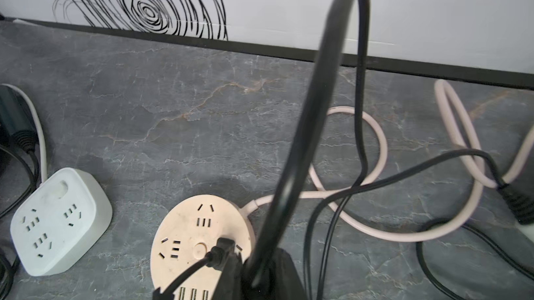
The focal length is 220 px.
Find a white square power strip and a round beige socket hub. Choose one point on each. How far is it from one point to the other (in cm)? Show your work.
White square power strip: pixel (62, 218), depth ≈ 26.1 cm
Round beige socket hub: pixel (205, 218), depth ≈ 23.8 cm
Offset across the image ≈ 17.4 cm
Depth offset = 26.1 − 23.8 = 2.3 cm
Straight-line distance = √(offset across the image² + depth offset²) = √(17.4² + 2.3²) = 17.6 cm
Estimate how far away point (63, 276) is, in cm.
26.7
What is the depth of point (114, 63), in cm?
38.1
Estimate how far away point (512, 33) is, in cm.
25.5
